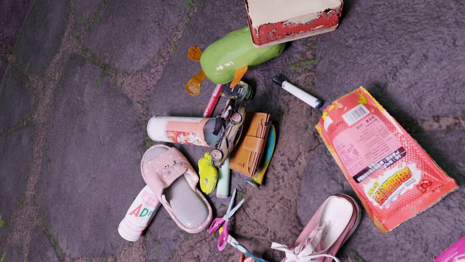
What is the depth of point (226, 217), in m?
0.706
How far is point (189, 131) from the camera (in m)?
0.791
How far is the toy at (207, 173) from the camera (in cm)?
76.1
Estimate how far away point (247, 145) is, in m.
0.670
